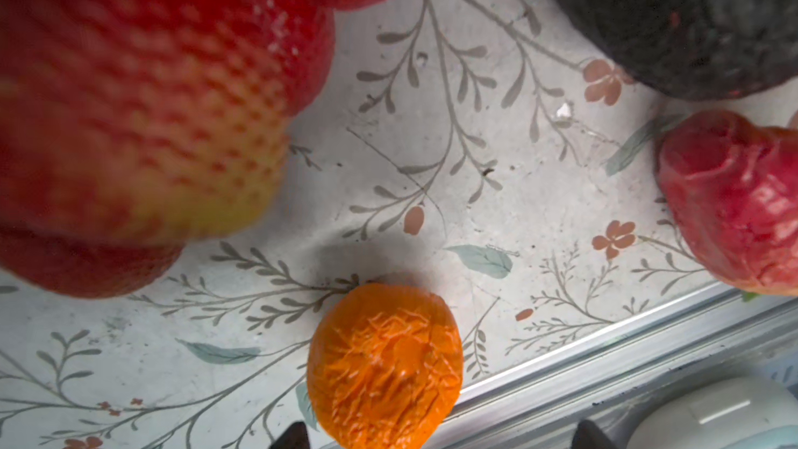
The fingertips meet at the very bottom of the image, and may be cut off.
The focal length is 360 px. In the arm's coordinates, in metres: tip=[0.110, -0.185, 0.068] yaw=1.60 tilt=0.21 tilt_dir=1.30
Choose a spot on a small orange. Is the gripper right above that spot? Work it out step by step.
Small orange: at (387, 358)
Going straight down, the gripper lands at: (422, 374)
Error right in the image ≈ -0.010 m
Error up in the image ≈ 0.003 m
Image right, in the arm's axes = (cos(yaw), sin(yaw)) = (cos(1.60), sin(1.60)) = (-0.029, 1.000)
Image up, in the arm's axes = (-sin(yaw), cos(yaw)) = (-1.000, -0.029)
Move = error right × image right + error up × image up = -0.010 × (-0.029, 1.000) + 0.003 × (-1.000, -0.029) = (-0.003, -0.010) m
Goal = tip + move = (0.110, -0.185) + (-0.003, -0.010) = (0.107, -0.195) m
Length of the move = √((-0.003)² + (-0.010)²) = 0.010 m
Lined up (within 0.02 m)? 0.010 < 0.02, so yes
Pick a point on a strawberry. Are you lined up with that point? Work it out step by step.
Strawberry: at (157, 103)
Going straight down, the gripper lands at: (422, 374)
Error right in the image ≈ -0.031 m
Error up in the image ≈ 0.083 m
Image right, in the arm's axes = (cos(yaw), sin(yaw)) = (cos(1.60), sin(1.60)) = (-0.029, 1.000)
Image up, in the arm's axes = (-sin(yaw), cos(yaw)) = (-1.000, -0.029)
Move = error right × image right + error up × image up = -0.031 × (-0.029, 1.000) + 0.083 × (-1.000, -0.029) = (-0.082, -0.033) m
Goal = tip + move = (0.110, -0.185) + (-0.082, -0.033) = (0.028, -0.218) m
Length of the move = √((-0.082)² + (-0.033)²) = 0.088 m
Lined up (within 0.02 m)? 0.088 ≥ 0.02, so no
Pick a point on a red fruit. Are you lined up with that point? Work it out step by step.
Red fruit: at (781, 201)
Going straight down, the gripper lands at: (422, 374)
Error right in the image ≈ 0.100 m
Error up in the image ≈ 0.048 m
Image right, in the arm's axes = (cos(yaw), sin(yaw)) = (cos(1.60), sin(1.60)) = (-0.029, 1.000)
Image up, in the arm's axes = (-sin(yaw), cos(yaw)) = (-1.000, -0.029)
Move = error right × image right + error up × image up = 0.100 × (-0.029, 1.000) + 0.048 × (-1.000, -0.029) = (-0.051, 0.099) m
Goal = tip + move = (0.110, -0.185) + (-0.051, 0.099) = (0.059, -0.086) m
Length of the move = √((-0.051)² + 0.099²) = 0.111 m
Lined up (within 0.02 m)? 0.111 ≥ 0.02, so no
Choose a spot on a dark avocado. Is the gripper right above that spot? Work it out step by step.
Dark avocado: at (717, 2)
Going straight down, the gripper lands at: (422, 374)
Error right in the image ≈ 0.053 m
Error up in the image ≈ 0.092 m
Image right, in the arm's axes = (cos(yaw), sin(yaw)) = (cos(1.60), sin(1.60)) = (-0.029, 1.000)
Image up, in the arm's axes = (-sin(yaw), cos(yaw)) = (-1.000, -0.029)
Move = error right × image right + error up × image up = 0.053 × (-0.029, 1.000) + 0.092 × (-1.000, -0.029) = (-0.094, 0.050) m
Goal = tip + move = (0.110, -0.185) + (-0.094, 0.050) = (0.016, -0.135) m
Length of the move = √((-0.094)² + 0.050²) = 0.106 m
Lined up (within 0.02 m)? 0.106 ≥ 0.02, so no
